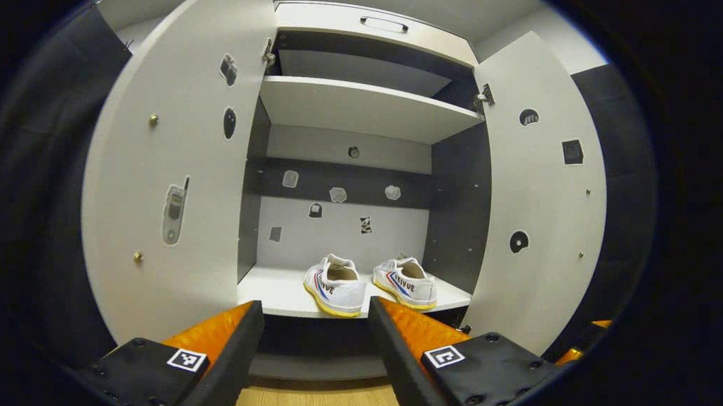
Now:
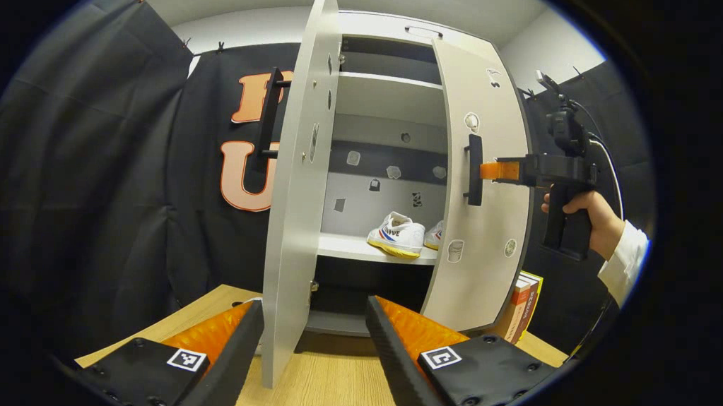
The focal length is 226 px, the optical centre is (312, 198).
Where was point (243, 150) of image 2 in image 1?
hidden
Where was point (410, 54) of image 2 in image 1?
[363, 50]
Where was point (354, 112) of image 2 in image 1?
[294, 123]
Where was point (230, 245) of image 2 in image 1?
hidden
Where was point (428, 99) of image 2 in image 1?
[382, 108]
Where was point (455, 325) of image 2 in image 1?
hidden
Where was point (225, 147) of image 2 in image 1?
hidden
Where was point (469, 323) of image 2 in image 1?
hidden
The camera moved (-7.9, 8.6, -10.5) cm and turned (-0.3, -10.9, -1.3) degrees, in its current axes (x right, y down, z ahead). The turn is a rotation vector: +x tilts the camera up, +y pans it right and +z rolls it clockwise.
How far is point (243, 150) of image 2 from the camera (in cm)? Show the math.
In image 1: hidden, so can't triangulate
Depth ~ 90.4 cm
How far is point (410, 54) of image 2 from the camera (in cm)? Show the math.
In image 1: (363, 50)
Lens distortion: too large to triangulate
Depth ~ 49.3 cm
